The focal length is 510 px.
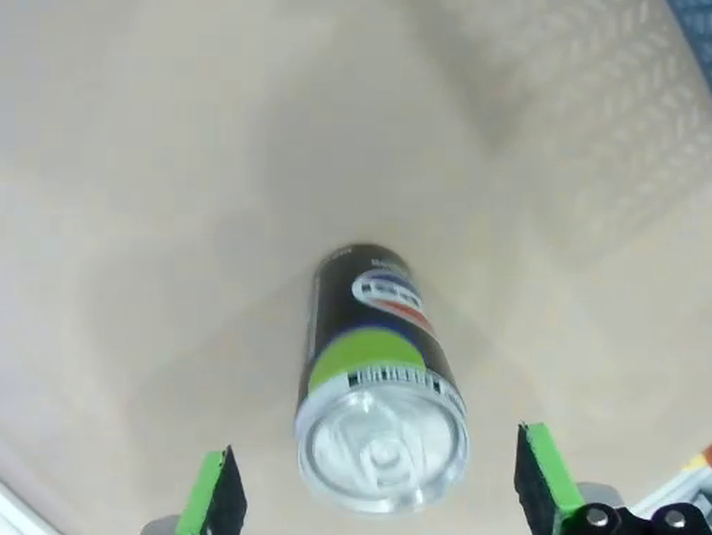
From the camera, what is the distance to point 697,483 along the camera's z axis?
0.532 metres

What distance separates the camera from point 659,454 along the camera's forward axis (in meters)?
0.333

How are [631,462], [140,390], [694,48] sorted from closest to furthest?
1. [694,48]
2. [140,390]
3. [631,462]

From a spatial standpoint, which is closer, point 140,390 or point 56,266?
point 56,266

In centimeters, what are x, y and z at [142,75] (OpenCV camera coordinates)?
(-10.8, -9.9, 23.3)

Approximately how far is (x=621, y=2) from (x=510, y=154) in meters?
0.111

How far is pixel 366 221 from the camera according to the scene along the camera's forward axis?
265 millimetres

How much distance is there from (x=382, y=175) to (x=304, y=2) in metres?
0.096

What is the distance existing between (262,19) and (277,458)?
10.21 inches

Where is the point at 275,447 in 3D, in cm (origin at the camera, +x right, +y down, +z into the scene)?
(-5.2, 11.4, 31.0)

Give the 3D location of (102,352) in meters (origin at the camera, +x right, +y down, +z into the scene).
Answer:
(-0.155, 0.051, 0.284)

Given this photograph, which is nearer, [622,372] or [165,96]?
[165,96]

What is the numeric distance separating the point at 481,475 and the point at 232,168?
255 millimetres

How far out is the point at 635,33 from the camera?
0.765 feet

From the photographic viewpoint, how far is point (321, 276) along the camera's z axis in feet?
0.879

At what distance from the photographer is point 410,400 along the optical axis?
0.452ft

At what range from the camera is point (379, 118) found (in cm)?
24.7

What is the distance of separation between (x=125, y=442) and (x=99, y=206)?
0.160 meters

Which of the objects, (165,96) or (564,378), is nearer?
(165,96)

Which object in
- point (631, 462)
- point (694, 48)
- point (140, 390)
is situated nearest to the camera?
point (694, 48)

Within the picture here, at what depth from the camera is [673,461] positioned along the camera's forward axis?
1.104 feet

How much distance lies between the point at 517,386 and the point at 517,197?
119 millimetres

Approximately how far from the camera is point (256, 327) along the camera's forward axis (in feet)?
0.926
